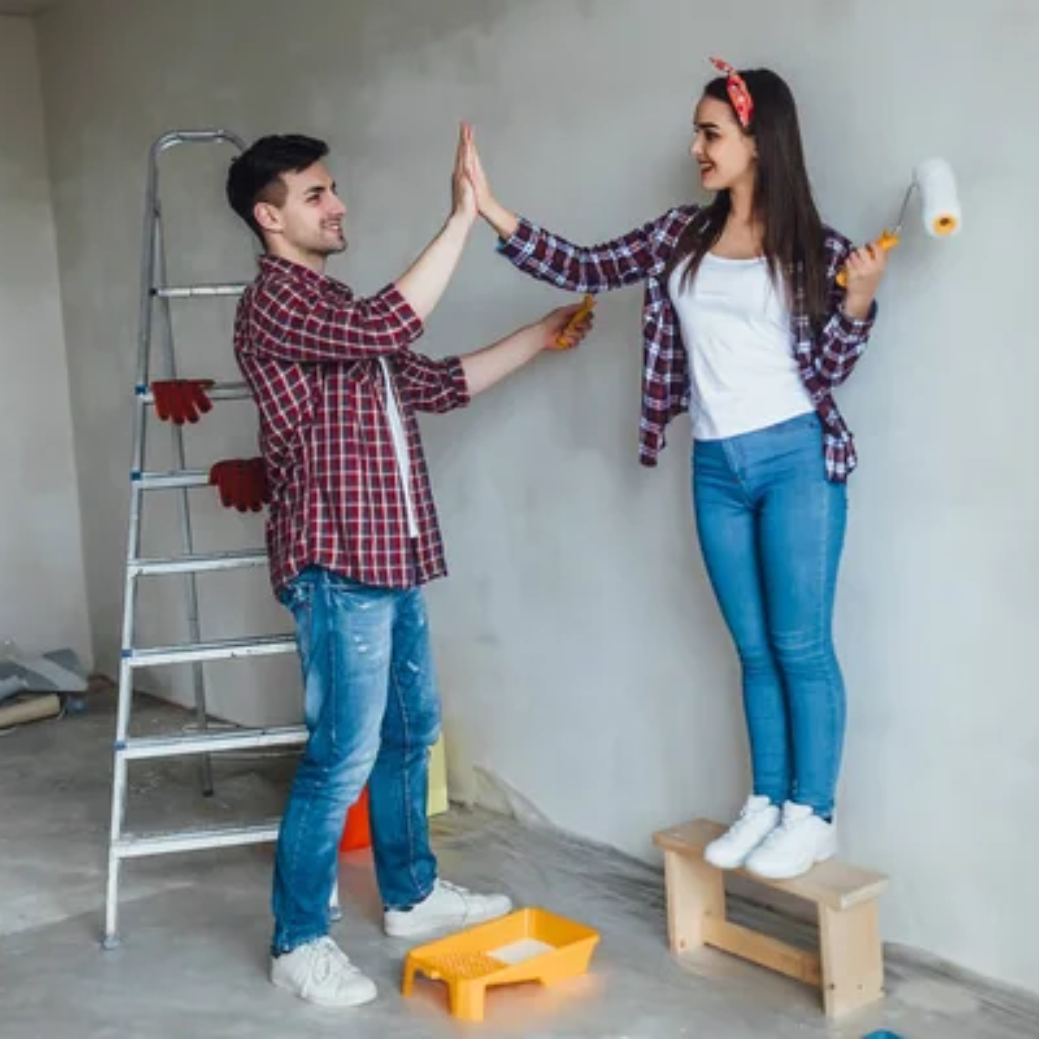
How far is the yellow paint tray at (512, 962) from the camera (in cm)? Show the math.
Edges: (402, 993), (587, 925)
Physical span ≈ 38.8 cm
Apparent span = sqrt((587 - 402)^2 + (993 - 925)^2) = 197 px
Focal length ≈ 1560 px
Distance = focal length * physical span / apparent span = 1560 * 38.8 / 197 = 307.2 cm
